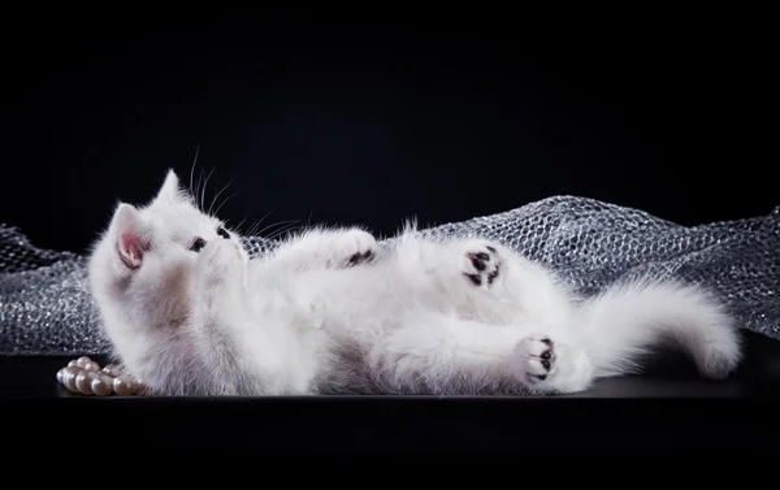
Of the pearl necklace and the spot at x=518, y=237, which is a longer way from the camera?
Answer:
the spot at x=518, y=237
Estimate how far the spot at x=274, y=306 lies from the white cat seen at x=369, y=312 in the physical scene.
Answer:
2.6 in
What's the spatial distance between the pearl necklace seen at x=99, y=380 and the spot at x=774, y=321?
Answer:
19.7 in
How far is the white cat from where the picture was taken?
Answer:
35.7 in
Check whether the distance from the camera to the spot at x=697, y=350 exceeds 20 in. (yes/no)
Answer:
yes
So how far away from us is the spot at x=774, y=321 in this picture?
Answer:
41.4 in
